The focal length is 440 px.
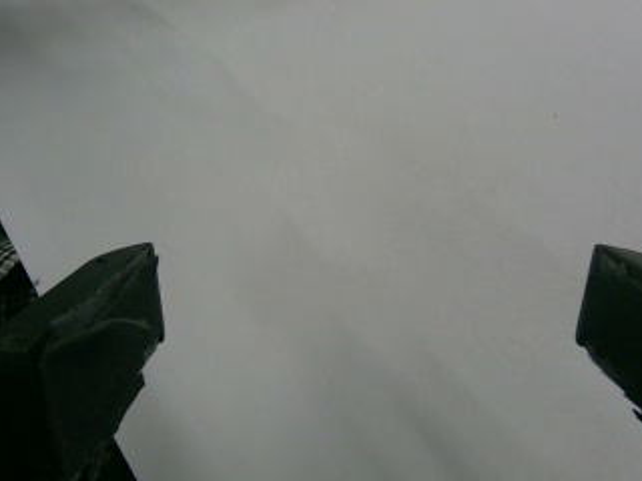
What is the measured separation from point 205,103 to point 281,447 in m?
0.19

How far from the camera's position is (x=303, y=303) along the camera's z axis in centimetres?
18.8

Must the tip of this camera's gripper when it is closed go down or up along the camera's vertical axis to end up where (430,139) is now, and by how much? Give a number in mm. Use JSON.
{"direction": "up", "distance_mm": 59}

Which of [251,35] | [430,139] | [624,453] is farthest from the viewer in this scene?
[251,35]

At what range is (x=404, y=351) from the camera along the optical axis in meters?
0.17

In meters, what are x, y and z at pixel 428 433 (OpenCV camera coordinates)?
(0.039, 0.071, 0.158)

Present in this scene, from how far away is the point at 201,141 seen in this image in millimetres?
239

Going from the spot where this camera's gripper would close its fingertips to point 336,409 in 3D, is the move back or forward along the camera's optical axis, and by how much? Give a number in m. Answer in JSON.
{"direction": "forward", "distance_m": 0.053}

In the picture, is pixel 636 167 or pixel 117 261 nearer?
pixel 117 261

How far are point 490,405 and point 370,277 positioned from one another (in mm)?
69

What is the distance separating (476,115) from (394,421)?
163 millimetres

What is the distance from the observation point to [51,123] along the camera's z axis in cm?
25.7

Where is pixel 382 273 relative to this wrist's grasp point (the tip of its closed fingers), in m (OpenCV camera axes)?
(0.017, 0.008, 0.079)

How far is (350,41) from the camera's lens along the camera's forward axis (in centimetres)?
27.2

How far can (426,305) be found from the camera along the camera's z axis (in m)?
0.18

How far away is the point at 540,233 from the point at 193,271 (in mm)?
158

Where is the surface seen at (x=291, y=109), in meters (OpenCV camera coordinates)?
(-0.016, -0.074, 0.246)

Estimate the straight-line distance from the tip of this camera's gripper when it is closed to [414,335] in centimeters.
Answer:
7.7

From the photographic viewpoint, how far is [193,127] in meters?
0.25

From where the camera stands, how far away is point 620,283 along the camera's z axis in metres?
0.08

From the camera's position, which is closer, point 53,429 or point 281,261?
point 53,429

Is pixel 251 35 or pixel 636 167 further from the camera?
pixel 251 35

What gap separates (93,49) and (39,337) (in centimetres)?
29.3

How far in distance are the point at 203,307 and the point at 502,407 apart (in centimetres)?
12.7

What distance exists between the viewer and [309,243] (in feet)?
0.66

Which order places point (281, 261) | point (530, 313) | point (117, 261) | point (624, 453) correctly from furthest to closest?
point (281, 261)
point (530, 313)
point (624, 453)
point (117, 261)

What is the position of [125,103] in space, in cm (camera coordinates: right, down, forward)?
(-11.6, -8.2, 26.0)
